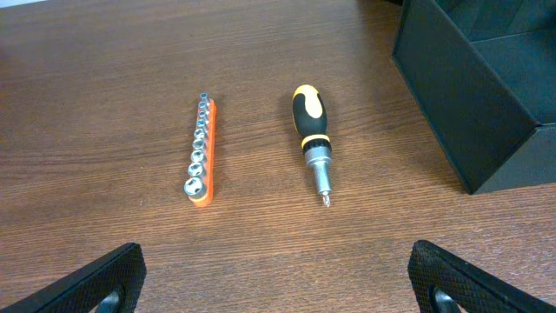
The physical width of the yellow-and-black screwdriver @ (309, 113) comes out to 2 centimetres.
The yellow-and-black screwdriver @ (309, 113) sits 25 centimetres from the camera.
